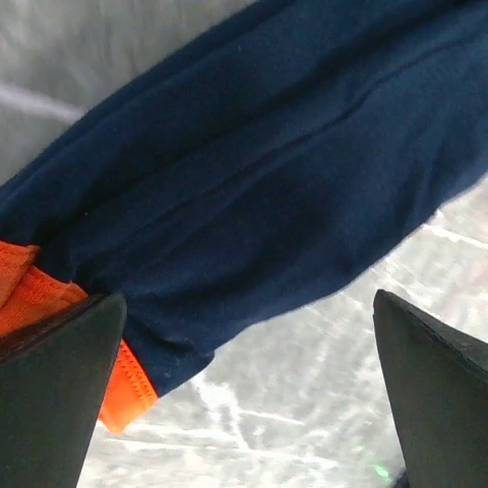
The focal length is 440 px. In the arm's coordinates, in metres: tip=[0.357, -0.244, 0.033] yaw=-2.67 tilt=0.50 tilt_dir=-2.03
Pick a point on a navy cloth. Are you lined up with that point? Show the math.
Navy cloth: at (245, 177)
Going straight down, the gripper lands at: (238, 285)
Gap right in the picture ≈ 0.004 m
Gap up in the picture ≈ 0.039 m
Picture right, in the arm's axes = (cos(yaw), sin(yaw)) = (cos(-2.67), sin(-2.67)) = (-0.891, -0.454)
Picture up, in the arm's axes = (-sin(yaw), cos(yaw)) = (0.454, -0.891)
Move = gap right × picture right + gap up × picture up = 0.004 × (-0.891, -0.454) + 0.039 × (0.454, -0.891) = (0.014, -0.037) m
Goal = tip + move = (0.357, -0.244) + (0.014, -0.037) = (0.371, -0.281) m
Distance to move = √(0.014² + (-0.037)²) = 0.040 m
Lined up (within 0.02 m)? 0.040 ≥ 0.02, so no
